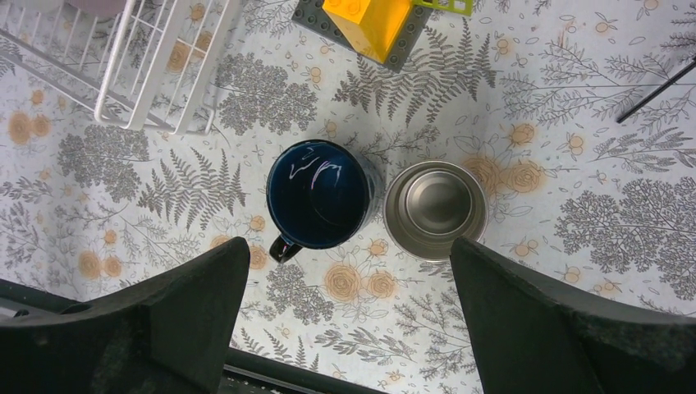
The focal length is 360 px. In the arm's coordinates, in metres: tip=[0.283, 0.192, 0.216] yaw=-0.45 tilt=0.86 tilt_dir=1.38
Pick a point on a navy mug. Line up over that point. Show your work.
Navy mug: at (325, 180)
Where the gripper would land: (412, 209)
Gap right in the image: about -0.087 m
Gap up in the image: about 0.029 m
Image right, in the arm's axes = (cos(yaw), sin(yaw)) = (cos(-0.45), sin(-0.45)) = (0.900, -0.435)
Image up, in the arm's axes = (-sin(yaw), cos(yaw)) = (0.435, 0.900)
Move = gap right * image right + gap up * image up = -0.087 * (0.900, -0.435) + 0.029 * (0.435, 0.900) = (-0.066, 0.064) m
Goal = tip + move = (0.283, 0.192) + (-0.066, 0.064) = (0.217, 0.256) m
Length of the move = sqrt((-0.066)^2 + 0.064^2) = 0.092 m
Already lined up (within 0.02 m)? 0.092 >= 0.02, so no
